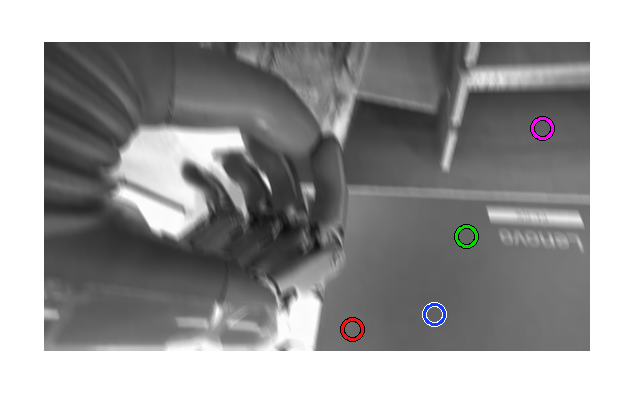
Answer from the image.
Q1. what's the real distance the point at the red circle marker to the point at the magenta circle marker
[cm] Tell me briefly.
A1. Somewhere around 18.7 cm.

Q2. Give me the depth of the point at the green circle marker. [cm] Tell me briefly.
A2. Looks like 26.4 cm.

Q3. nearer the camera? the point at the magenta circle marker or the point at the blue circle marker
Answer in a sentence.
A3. The point at the magenta circle marker sits closer.

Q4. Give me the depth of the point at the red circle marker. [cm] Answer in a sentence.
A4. It's 23.0 cm away.

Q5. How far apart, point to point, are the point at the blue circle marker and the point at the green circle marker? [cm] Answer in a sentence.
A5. It's about 8.1 cm.

